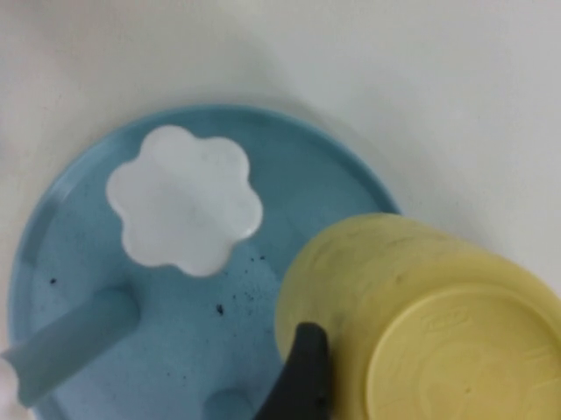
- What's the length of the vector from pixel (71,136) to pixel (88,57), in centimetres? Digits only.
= 4.0
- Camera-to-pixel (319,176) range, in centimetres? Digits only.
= 26.7
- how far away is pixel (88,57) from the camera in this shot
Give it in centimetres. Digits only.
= 26.5
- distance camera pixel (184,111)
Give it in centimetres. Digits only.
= 26.1
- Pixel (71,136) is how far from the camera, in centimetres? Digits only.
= 26.3
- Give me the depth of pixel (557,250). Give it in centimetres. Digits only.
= 28.1
